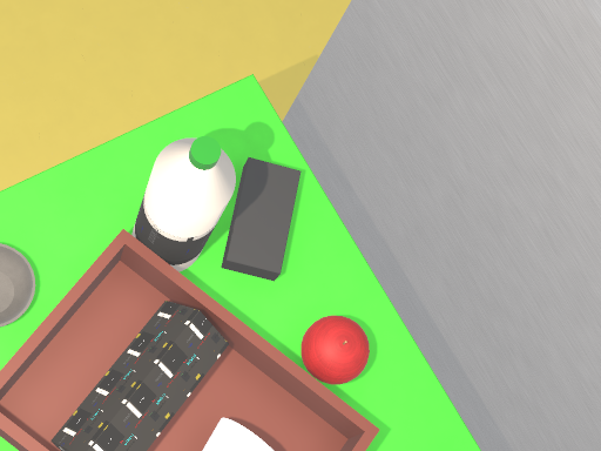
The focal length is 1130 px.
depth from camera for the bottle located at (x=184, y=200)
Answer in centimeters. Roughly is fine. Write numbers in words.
one hundred sixteen centimetres
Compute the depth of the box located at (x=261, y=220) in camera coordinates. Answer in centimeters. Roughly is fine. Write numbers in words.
one hundred forty centimetres
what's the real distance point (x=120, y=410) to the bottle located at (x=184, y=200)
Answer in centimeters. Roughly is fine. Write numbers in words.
twenty-five centimetres
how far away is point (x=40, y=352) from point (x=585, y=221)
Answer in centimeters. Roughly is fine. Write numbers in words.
sixty-four centimetres
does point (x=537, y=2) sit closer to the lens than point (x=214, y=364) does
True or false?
true
